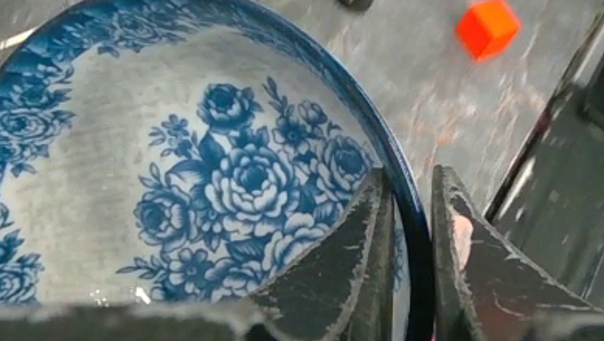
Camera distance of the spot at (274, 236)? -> approximately 0.186 m
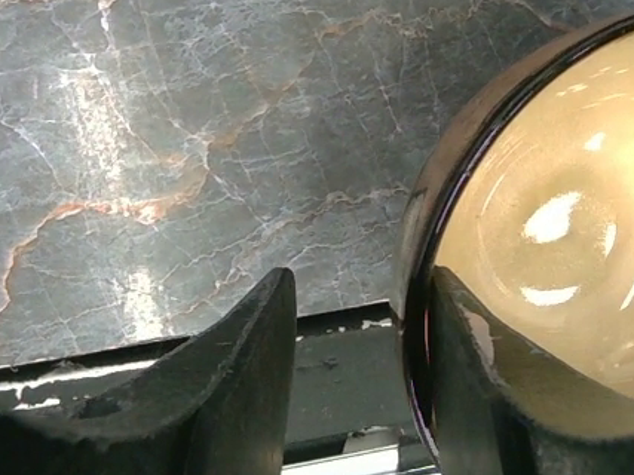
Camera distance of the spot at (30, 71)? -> approximately 0.195 m
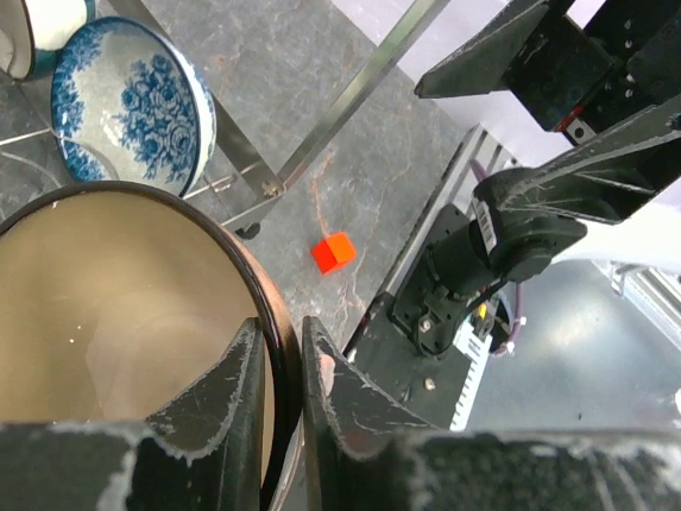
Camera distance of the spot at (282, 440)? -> approximately 0.131 m
